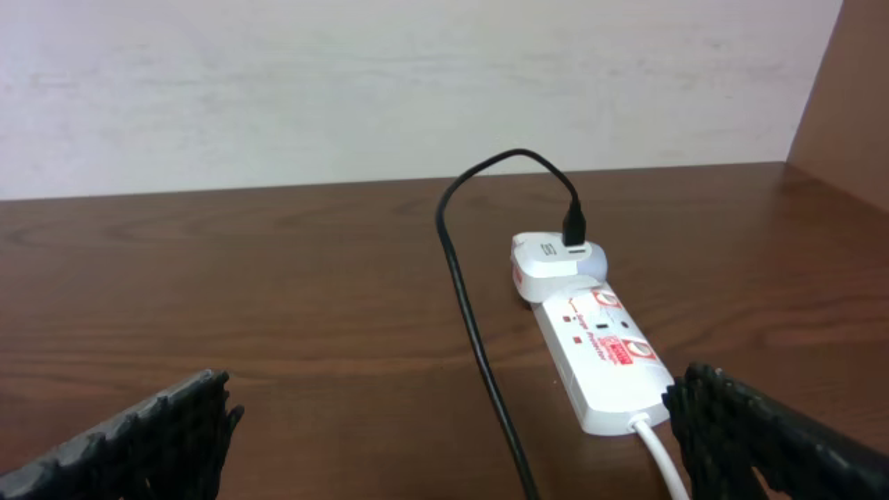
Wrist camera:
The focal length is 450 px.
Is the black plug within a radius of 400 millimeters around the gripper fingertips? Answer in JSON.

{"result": true}

